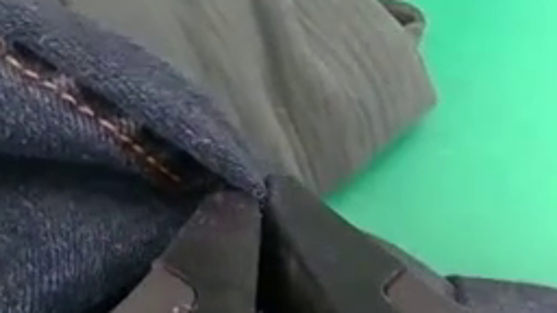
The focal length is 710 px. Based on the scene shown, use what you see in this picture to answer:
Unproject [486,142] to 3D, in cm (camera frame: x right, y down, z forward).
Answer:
(7.9, -0.6, 29.1)

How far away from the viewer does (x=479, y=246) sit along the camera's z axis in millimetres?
271

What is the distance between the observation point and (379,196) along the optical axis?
275 mm

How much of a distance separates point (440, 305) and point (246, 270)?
19 mm

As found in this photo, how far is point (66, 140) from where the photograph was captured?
4.13 inches

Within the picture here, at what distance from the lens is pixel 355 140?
0.840ft

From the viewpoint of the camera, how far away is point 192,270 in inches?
2.89

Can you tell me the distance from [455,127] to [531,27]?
6.6cm

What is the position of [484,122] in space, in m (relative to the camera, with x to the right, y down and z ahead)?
(0.080, -0.014, 0.295)

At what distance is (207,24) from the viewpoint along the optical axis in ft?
0.739

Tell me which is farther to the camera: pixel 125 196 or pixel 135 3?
pixel 135 3

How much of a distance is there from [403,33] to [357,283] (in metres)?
0.199

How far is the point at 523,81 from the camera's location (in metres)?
0.307

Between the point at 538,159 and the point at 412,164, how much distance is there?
4.9cm

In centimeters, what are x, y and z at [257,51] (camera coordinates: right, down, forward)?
(-0.7, -3.5, 23.4)

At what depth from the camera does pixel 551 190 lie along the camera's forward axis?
0.285 meters

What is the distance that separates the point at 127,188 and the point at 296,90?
0.439 feet

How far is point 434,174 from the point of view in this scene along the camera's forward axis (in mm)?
282

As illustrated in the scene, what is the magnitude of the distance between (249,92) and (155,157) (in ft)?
0.403
